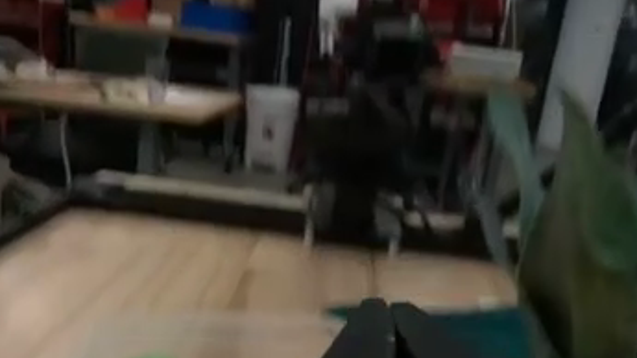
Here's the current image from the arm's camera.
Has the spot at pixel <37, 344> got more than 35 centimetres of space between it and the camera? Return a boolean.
True
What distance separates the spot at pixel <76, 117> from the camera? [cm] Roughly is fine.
275 centimetres.
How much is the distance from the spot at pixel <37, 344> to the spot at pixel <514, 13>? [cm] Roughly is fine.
462 centimetres.
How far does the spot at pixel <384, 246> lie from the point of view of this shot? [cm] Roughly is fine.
75 centimetres.
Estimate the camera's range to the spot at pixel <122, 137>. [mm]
2745 millimetres.
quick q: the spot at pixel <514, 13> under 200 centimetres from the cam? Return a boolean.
False
